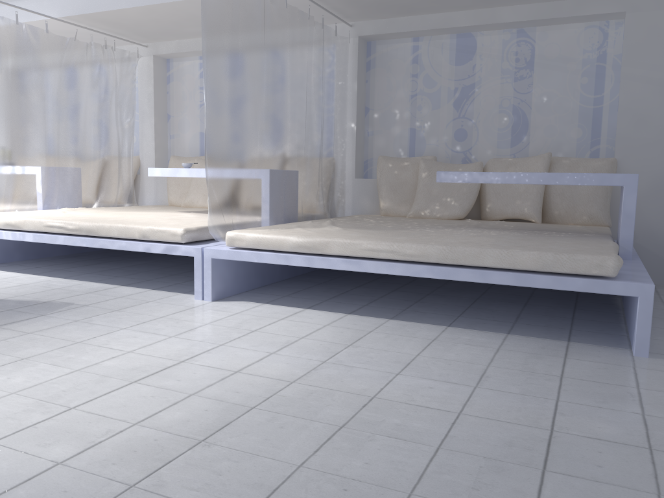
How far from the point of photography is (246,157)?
3.49 meters

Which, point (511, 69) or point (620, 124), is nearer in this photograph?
point (620, 124)

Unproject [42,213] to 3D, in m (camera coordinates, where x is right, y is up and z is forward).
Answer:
(-2.05, 0.25, 4.08)

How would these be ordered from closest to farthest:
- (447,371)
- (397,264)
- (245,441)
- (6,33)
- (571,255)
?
(245,441), (447,371), (571,255), (397,264), (6,33)

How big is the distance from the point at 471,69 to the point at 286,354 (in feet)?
10.8

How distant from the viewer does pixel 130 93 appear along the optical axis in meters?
5.57

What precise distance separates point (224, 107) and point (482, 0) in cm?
218

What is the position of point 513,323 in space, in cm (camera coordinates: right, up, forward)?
(90, -37, 285)

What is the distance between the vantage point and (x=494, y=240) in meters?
2.82

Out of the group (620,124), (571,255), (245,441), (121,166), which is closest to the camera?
(245,441)

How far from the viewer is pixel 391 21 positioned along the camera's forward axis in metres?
4.67

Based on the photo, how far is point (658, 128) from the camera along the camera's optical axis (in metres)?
3.97

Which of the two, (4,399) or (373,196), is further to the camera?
(373,196)

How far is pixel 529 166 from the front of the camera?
167 inches

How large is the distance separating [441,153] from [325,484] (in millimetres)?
3862

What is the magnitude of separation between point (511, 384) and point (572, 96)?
3.11 m

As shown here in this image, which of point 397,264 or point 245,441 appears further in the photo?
point 397,264

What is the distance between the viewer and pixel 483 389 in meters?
1.93

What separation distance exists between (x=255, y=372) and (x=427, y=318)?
1.15m

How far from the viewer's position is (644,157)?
13.2 ft

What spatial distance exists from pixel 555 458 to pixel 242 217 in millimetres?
2520

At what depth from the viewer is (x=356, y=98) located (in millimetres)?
4866

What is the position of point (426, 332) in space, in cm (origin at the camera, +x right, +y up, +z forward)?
(43, -38, 263)
